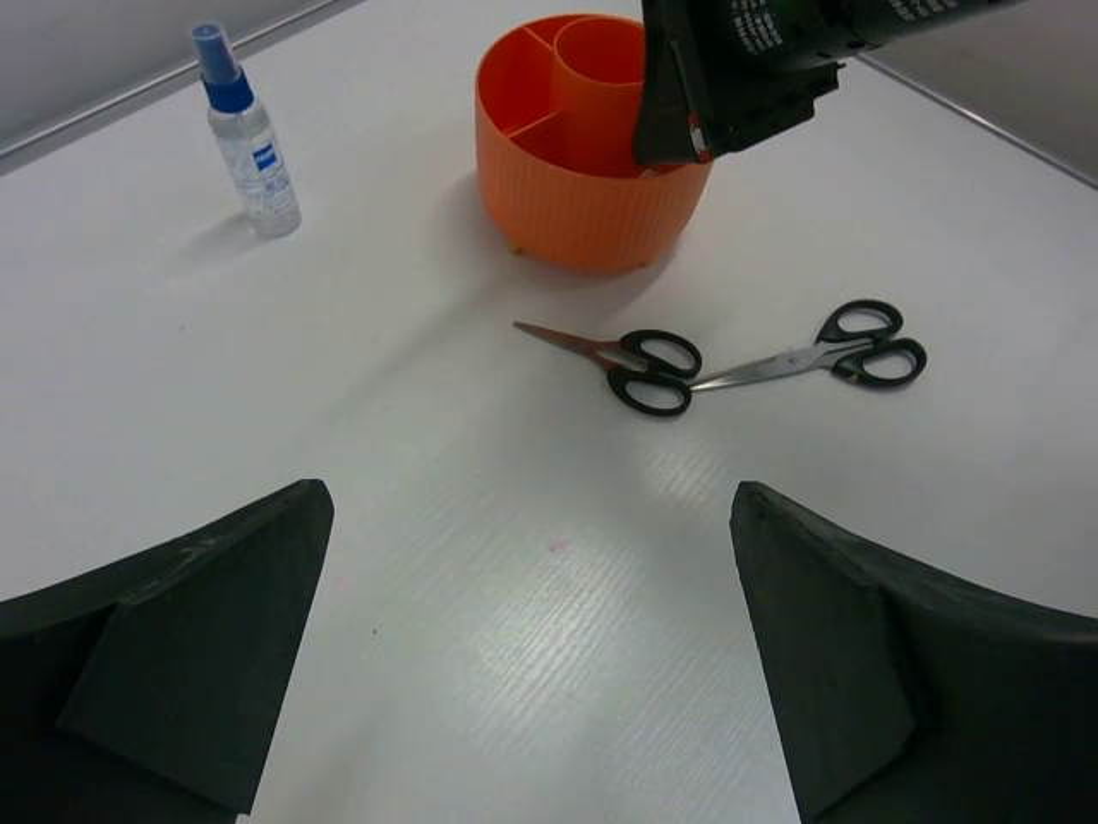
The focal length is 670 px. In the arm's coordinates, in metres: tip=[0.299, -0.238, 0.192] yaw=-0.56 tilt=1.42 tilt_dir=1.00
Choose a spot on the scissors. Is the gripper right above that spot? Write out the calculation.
Scissors: pixel (627, 352)
Where the gripper would land: (510, 667)
Gap right in the image ≈ 0.064 m
Gap up in the image ≈ 0.183 m
Image right, in the arm's axes = (cos(yaw), sin(yaw)) = (cos(-0.56), sin(-0.56)) = (0.847, -0.531)
Image up, in the arm's axes = (-sin(yaw), cos(yaw)) = (0.531, 0.847)
Move = gap right × image right + gap up × image up = 0.064 × (0.847, -0.531) + 0.183 × (0.531, 0.847) = (0.151, 0.121) m
New position = tip + move = (0.299, -0.238) + (0.151, 0.121) = (0.450, -0.117) m
Distance to move = √(0.151² + 0.121²) = 0.193 m
Lined up (within 0.02 m)? 0.193 ≥ 0.02, so no
